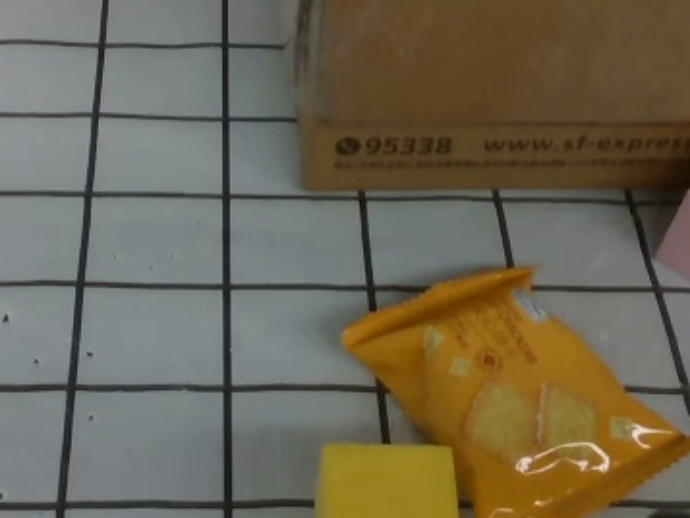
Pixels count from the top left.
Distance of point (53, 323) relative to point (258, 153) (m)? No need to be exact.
Looks like 0.11 m.
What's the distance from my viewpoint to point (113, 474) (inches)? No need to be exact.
It's 14 in away.
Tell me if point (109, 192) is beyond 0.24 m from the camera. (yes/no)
Yes.
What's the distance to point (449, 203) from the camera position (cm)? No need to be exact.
Roughly 43 cm from the viewpoint.
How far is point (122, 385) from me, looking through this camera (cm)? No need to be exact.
About 37 cm.
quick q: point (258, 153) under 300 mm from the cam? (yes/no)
No.
